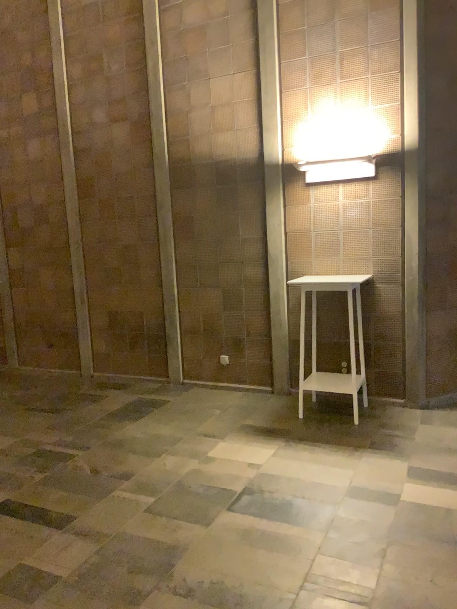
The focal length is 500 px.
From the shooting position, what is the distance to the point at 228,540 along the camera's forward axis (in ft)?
8.59

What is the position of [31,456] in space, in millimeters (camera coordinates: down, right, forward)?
(1176, -1453, 3734)

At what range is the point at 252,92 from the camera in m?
4.72

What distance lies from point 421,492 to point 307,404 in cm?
169

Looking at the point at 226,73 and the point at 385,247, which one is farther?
the point at 226,73

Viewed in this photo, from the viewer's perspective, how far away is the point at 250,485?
125 inches

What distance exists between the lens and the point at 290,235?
15.5 feet

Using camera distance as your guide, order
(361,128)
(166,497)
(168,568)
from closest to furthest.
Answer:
(168,568) → (166,497) → (361,128)

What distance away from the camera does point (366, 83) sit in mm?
4277

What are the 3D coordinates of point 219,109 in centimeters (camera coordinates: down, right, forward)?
(-183, -8, 490)

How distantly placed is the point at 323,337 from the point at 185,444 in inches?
63.5

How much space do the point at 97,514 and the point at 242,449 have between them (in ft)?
3.88

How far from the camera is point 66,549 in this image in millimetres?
2596

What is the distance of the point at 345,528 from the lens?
267cm

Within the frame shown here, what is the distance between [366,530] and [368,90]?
11.2ft

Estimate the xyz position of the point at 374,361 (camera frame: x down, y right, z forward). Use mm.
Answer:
(578, 1323, 4570)

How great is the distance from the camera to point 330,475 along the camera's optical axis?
10.7ft

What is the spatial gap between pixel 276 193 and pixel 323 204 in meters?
0.46

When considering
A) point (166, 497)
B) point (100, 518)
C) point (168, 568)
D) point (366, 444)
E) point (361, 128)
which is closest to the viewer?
point (168, 568)

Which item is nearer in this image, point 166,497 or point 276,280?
point 166,497

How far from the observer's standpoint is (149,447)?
3.82 m

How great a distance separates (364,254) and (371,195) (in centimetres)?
52

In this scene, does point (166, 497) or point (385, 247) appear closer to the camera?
point (166, 497)
